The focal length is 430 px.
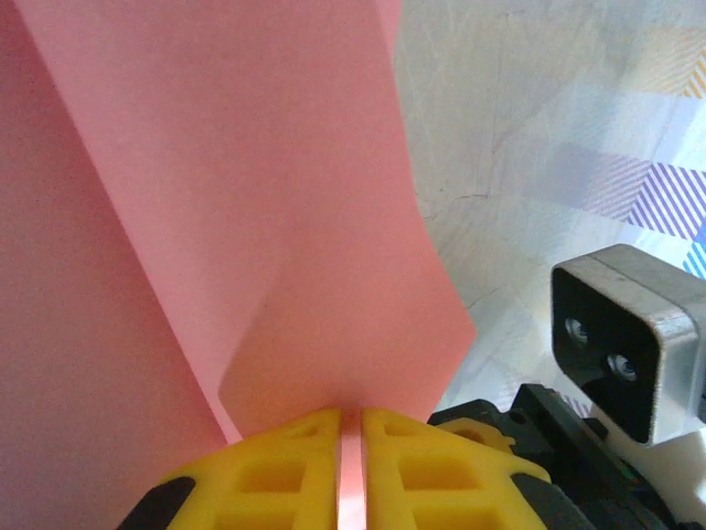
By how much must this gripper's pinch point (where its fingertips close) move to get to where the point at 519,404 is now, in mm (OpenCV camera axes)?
(65, 18, 72)

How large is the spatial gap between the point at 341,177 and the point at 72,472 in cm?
6.6

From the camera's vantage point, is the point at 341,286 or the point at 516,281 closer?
the point at 341,286

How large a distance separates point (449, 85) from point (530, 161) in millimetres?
85

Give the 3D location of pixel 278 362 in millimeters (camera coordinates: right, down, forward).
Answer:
(-13, 18, 82)

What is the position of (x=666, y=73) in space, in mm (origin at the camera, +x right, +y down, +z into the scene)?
(268, -162, 359)

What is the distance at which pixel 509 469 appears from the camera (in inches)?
2.52

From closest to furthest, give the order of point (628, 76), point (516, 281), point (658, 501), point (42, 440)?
point (42, 440)
point (658, 501)
point (516, 281)
point (628, 76)

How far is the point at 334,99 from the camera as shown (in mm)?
75

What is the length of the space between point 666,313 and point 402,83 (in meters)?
0.084

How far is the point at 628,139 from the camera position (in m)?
0.337

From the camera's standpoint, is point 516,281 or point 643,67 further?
point 643,67

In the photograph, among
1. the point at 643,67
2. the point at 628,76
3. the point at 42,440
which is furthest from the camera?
the point at 643,67

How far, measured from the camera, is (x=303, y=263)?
0.265 ft

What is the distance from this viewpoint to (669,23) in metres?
0.289

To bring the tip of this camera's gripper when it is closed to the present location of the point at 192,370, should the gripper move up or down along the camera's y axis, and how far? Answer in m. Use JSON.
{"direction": "up", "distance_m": 0.017}

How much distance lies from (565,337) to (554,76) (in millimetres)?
98

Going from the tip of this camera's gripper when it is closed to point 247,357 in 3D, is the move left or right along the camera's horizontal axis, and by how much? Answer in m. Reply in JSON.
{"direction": "left", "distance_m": 0.019}

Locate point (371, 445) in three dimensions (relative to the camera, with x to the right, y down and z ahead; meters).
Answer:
(0.004, 0.030, 0.072)

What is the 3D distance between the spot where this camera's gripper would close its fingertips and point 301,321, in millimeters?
28

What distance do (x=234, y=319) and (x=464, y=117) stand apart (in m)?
0.088

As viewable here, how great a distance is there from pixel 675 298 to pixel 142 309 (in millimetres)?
120

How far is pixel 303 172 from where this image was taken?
0.075 m

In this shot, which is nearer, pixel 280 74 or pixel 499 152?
pixel 280 74

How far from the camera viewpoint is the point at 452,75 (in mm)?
109

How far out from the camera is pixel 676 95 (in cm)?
46.1

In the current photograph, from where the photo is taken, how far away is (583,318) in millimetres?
130
